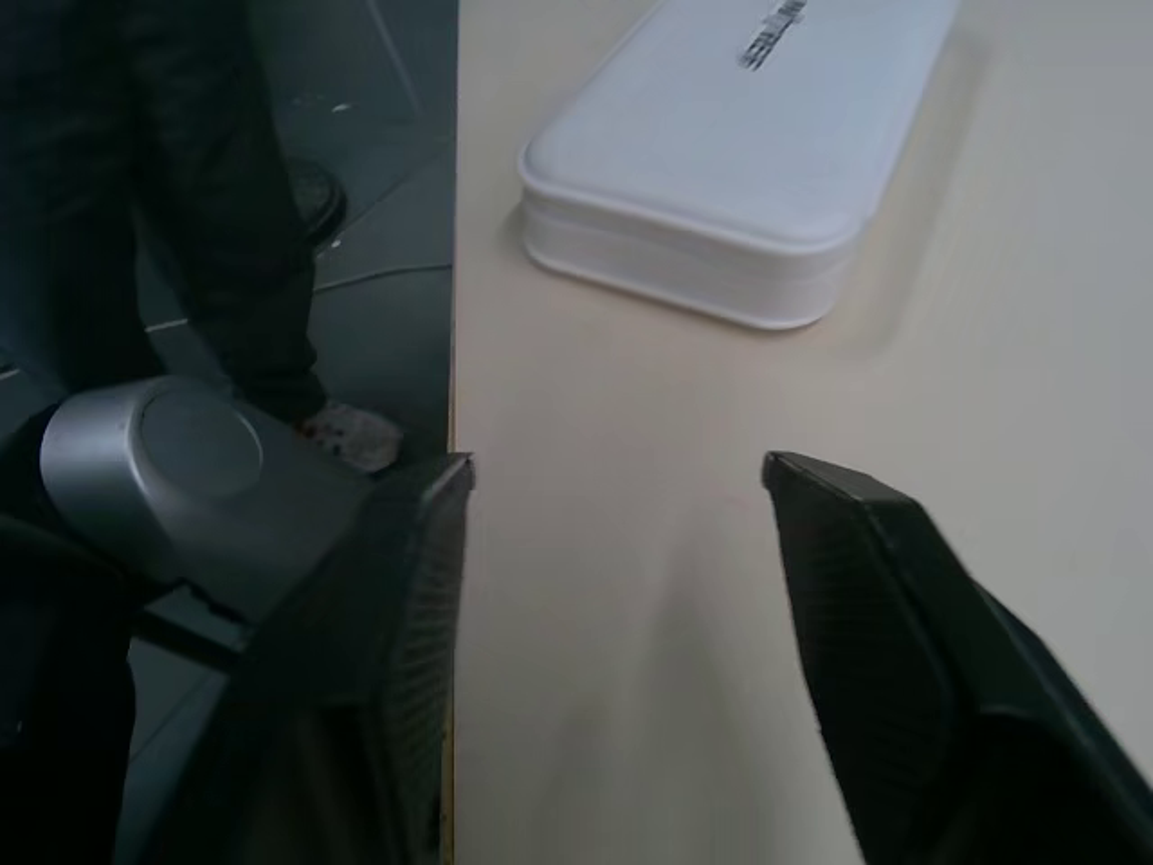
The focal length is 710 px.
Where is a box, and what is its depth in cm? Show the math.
Position in the image: (759, 127)
Edges: (583, 86), (890, 174)
Span in pixels = √((890 - 583)² + (174 - 86)²) = 319 px
Physical span ≈ 8.5 cm
Distance from the camera = focal length · physical span / span in pixels = 710 · 8.5 / 319 = 18.9 cm
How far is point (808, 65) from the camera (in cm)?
19.5
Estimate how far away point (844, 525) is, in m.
0.074
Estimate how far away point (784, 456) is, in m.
0.105
